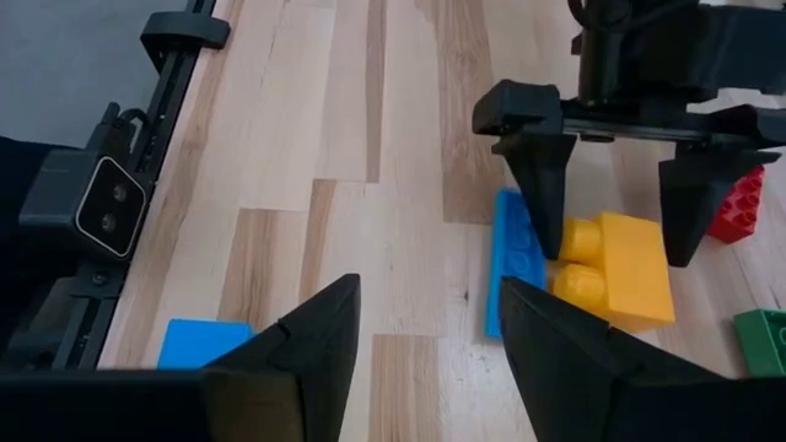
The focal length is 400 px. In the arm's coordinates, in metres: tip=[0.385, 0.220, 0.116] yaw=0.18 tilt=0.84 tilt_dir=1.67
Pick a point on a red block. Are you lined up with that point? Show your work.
Red block: at (732, 226)
Going straight down, the gripper lands at: (390, 361)
Error right in the picture ≈ 0.231 m
Error up in the picture ≈ 0.088 m
Picture right, in the arm's axes = (cos(yaw), sin(yaw)) = (cos(0.18), sin(0.18)) = (0.984, 0.179)
Picture up, in the arm's axes = (-sin(yaw), cos(yaw)) = (-0.179, 0.984)
Move = error right · picture right + error up · picture up = 0.231 · (0.984, 0.179) + 0.088 · (-0.179, 0.984) = (0.212, 0.128) m
New position = tip + move = (0.385, 0.220) + (0.212, 0.128) = (0.597, 0.348) m
Distance to move = √(0.212² + 0.128²) = 0.248 m
Lined up (within 0.02 m)? 0.248 ≥ 0.02, so no
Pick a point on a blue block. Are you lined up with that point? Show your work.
Blue block: at (517, 253)
Going straight down, the gripper lands at: (390, 361)
Error right in the picture ≈ 0.077 m
Error up in the picture ≈ 0.062 m
Picture right, in the arm's axes = (cos(yaw), sin(yaw)) = (cos(0.18), sin(0.18)) = (0.984, 0.179)
Picture up, in the arm's axes = (-sin(yaw), cos(yaw)) = (-0.179, 0.984)
Move = error right · picture right + error up · picture up = 0.077 · (0.984, 0.179) + 0.062 · (-0.179, 0.984) = (0.065, 0.075) m
New position = tip + move = (0.385, 0.220) + (0.065, 0.075) = (0.450, 0.295) m
Distance to move = √(0.065² + 0.075²) = 0.099 m
Lined up (within 0.02 m)? 0.099 ≥ 0.02, so no
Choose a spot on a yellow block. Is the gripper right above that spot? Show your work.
Yellow block: at (612, 281)
Going straight down, the gripper lands at: (390, 361)
Error right in the picture ≈ 0.123 m
Error up in the picture ≈ 0.041 m
Picture right, in the arm's axes = (cos(yaw), sin(yaw)) = (cos(0.18), sin(0.18)) = (0.984, 0.179)
Picture up, in the arm's axes = (-sin(yaw), cos(yaw)) = (-0.179, 0.984)
Move = error right · picture right + error up · picture up = 0.123 · (0.984, 0.179) + 0.041 · (-0.179, 0.984) = (0.114, 0.062) m
New position = tip + move = (0.385, 0.220) + (0.114, 0.062) = (0.499, 0.282) m
Distance to move = √(0.114² + 0.062²) = 0.130 m
Lined up (within 0.02 m)? 0.130 ≥ 0.02, so no
